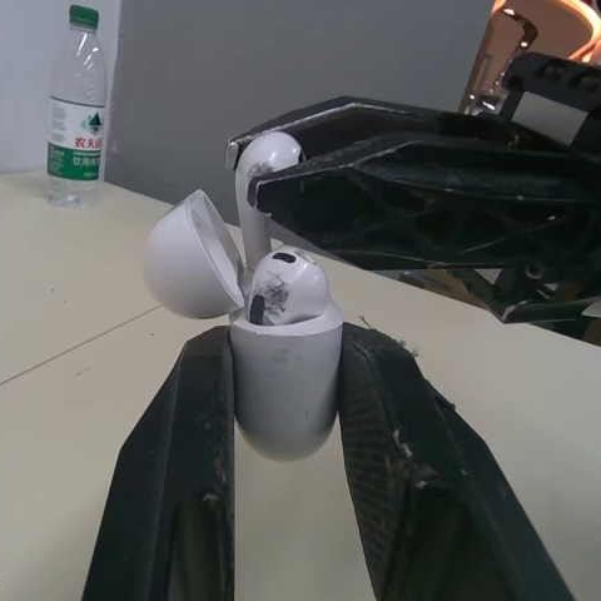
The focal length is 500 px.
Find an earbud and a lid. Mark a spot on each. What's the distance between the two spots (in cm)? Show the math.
Earbud: pixel (289, 293), depth ≈ 8.0 cm
Lid: pixel (192, 259), depth ≈ 8.1 cm
Gap in the image plane ≈ 1.7 cm
Depth gap = 8.1 - 8.0 = 0.1 cm
Distance = sqrt(gap in the image plane^2 + depth gap^2) = sqrt(1.7^2 + 0.1^2) = 1.7 cm
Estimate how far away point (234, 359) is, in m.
0.085
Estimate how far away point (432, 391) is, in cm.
7.1
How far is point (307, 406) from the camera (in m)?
0.084
